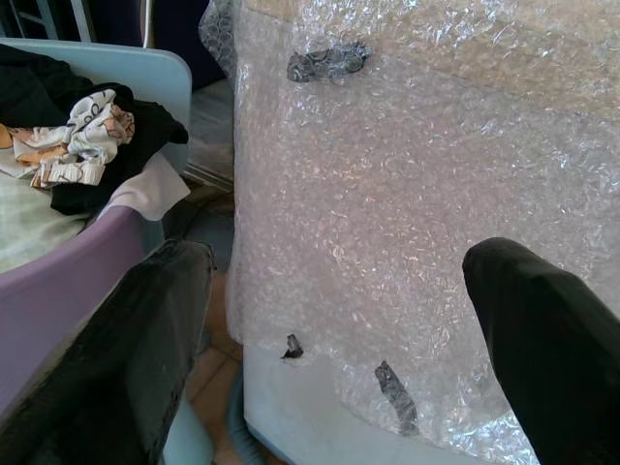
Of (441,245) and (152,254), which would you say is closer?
(152,254)

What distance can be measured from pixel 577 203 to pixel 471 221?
5.2 centimetres

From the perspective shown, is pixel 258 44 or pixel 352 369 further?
pixel 352 369

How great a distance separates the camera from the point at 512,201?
0.208 meters

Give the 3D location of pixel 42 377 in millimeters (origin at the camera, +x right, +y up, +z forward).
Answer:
(-38, -21, 55)

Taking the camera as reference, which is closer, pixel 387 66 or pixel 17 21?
pixel 387 66

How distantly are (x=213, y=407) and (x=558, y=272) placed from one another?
0.889 meters

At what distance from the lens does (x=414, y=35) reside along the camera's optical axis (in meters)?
0.201

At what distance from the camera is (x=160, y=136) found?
424 millimetres

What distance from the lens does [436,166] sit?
8.77 inches

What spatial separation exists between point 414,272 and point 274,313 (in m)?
0.161

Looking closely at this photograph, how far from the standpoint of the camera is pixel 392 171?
239mm

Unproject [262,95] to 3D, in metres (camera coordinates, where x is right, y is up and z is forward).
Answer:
(-0.034, 0.092, 0.271)

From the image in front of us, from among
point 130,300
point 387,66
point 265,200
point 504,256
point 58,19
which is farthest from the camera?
point 58,19

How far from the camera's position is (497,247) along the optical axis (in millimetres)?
93

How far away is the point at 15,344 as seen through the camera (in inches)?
13.70

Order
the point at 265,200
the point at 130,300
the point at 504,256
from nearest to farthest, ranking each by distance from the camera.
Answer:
1. the point at 130,300
2. the point at 504,256
3. the point at 265,200

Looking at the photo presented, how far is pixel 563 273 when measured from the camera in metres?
0.075

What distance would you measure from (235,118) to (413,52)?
0.148 meters

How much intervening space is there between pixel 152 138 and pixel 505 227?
35.4cm

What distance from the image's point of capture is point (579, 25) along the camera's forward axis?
0.541ft

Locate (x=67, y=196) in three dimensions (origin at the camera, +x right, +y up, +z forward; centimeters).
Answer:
(-22.7, 2.9, 36.2)

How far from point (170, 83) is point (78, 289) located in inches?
12.29
